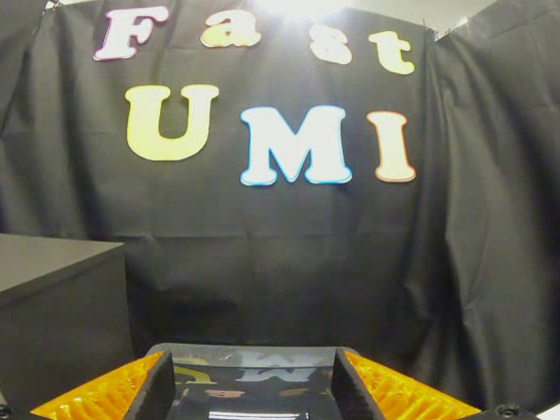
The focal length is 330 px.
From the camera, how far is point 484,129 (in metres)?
0.95

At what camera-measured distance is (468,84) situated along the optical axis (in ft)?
3.37

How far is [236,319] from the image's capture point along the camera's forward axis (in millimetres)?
983

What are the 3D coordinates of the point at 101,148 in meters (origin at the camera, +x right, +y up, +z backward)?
(-0.583, 0.241, -0.955)

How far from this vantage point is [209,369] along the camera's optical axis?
444 mm

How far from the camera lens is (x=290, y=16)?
3.640ft

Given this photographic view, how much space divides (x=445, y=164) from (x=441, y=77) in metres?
0.46

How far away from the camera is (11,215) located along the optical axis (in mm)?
835

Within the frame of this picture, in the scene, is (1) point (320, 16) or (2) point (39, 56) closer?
(2) point (39, 56)

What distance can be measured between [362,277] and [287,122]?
0.65 metres

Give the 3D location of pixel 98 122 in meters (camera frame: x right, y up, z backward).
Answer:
(-0.605, 0.349, -0.954)

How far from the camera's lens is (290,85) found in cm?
107.4

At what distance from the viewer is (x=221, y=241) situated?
39.73 inches

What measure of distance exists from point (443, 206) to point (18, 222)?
4.771 ft

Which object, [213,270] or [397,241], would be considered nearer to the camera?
[213,270]

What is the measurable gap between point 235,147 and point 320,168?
0.934ft

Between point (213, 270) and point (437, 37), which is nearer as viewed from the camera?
point (213, 270)

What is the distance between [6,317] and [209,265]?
32.09 inches

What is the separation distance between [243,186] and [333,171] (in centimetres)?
29.7

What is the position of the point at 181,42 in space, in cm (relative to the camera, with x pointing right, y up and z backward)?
(-35.6, 73.2, -104.8)

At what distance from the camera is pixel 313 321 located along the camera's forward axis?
3.356 ft
